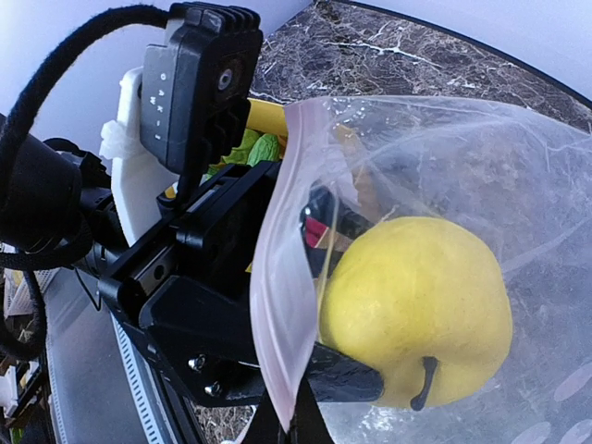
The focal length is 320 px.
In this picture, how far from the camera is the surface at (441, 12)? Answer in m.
0.435 meters
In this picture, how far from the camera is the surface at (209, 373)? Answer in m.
0.114 meters
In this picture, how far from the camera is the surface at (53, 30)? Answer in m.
0.470 meters
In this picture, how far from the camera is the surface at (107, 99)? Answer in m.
0.646 meters
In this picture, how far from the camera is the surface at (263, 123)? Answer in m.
0.448 meters
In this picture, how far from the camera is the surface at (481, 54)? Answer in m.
0.389 meters
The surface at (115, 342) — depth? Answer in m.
0.527 meters
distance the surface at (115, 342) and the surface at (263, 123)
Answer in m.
0.491 meters
